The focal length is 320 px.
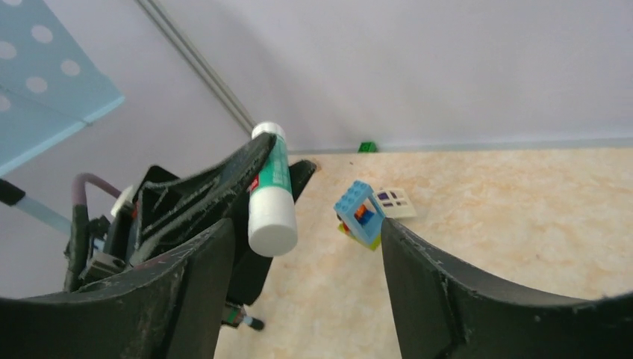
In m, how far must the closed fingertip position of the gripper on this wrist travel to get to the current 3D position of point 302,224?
0.570

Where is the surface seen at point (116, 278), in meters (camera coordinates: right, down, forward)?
(-0.051, 0.025, 0.082)

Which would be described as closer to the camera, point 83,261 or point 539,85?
point 83,261

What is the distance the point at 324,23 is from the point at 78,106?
414 millimetres

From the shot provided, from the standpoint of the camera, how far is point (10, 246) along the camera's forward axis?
1.831ft

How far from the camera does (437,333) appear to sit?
84 mm

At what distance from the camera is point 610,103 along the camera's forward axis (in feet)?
1.566

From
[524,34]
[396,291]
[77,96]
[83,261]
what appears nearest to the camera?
[396,291]

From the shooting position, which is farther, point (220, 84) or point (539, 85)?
point (220, 84)

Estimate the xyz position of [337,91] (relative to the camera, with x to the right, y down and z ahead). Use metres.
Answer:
(0.046, -0.196, 0.704)

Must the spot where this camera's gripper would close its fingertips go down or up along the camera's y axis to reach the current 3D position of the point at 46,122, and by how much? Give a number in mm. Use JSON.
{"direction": "up", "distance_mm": 94}

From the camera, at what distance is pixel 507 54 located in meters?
0.490

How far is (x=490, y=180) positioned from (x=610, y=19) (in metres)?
0.262

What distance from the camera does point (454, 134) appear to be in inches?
25.73

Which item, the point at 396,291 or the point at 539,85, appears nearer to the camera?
the point at 396,291

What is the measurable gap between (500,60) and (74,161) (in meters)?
0.793

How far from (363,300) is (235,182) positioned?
0.441 meters

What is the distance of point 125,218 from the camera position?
0.199 meters

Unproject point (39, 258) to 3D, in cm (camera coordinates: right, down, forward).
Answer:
(-51.4, 14.2, 59.1)

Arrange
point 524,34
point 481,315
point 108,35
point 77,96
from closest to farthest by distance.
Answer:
1. point 481,315
2. point 77,96
3. point 524,34
4. point 108,35

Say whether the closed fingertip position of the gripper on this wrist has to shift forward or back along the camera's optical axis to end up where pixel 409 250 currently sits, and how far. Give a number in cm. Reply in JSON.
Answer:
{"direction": "back", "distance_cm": 4.1}

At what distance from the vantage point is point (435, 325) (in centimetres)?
8.6

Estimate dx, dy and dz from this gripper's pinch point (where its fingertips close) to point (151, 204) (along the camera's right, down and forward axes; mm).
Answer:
(-95, -7, 42)

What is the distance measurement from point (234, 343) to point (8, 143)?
1.502ft

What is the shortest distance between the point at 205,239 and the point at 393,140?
0.678 m

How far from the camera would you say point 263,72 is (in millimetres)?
757

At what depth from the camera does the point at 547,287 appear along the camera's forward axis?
41.2cm
